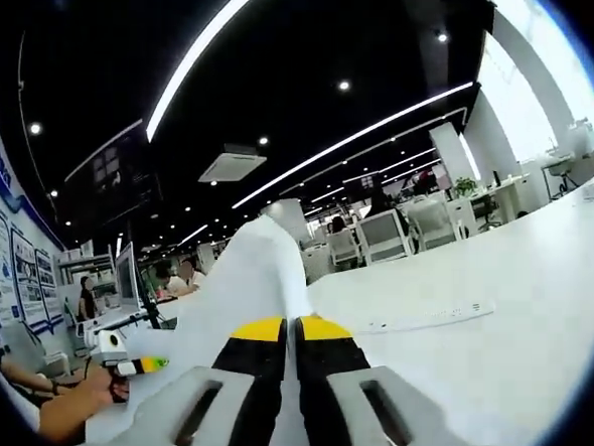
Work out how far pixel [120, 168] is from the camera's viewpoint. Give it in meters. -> I'd say 0.604 m.
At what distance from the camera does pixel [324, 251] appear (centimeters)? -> Looks like 379.8 cm.
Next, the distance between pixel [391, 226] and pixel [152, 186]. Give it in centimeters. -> My estimate is 210.3 cm.
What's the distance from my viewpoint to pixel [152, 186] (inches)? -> That's 25.4 in.
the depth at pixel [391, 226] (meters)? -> 2.083 m.
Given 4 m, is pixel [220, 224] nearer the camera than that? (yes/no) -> no
